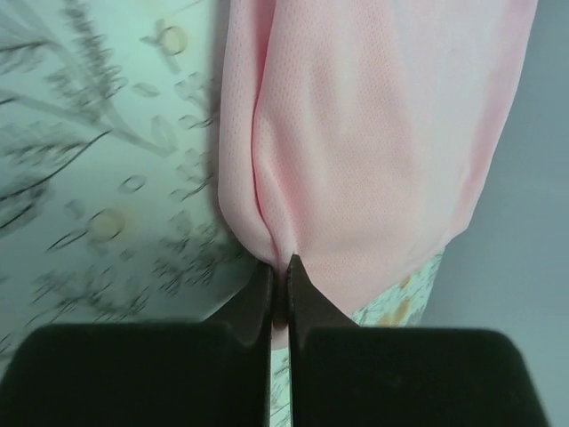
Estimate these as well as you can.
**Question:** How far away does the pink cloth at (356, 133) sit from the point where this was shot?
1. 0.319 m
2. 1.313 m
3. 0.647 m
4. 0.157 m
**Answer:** 4

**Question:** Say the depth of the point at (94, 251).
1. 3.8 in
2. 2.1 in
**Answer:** 1

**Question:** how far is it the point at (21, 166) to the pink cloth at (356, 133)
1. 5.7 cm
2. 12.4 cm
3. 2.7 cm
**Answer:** 2

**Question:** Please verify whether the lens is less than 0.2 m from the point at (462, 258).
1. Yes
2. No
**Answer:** 2

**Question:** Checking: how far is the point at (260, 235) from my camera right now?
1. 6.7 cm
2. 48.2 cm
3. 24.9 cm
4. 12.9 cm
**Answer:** 4

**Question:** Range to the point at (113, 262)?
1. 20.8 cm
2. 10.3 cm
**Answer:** 2

